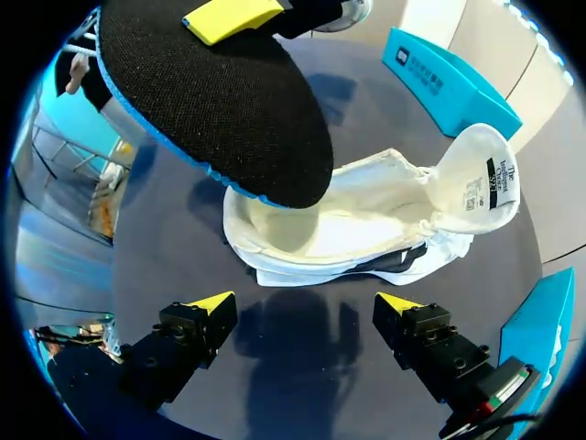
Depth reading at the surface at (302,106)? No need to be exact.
~87 millimeters
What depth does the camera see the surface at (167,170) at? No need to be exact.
~244 millimeters
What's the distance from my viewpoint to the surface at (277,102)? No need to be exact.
~75 millimeters
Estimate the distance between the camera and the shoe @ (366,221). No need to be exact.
~179 millimeters
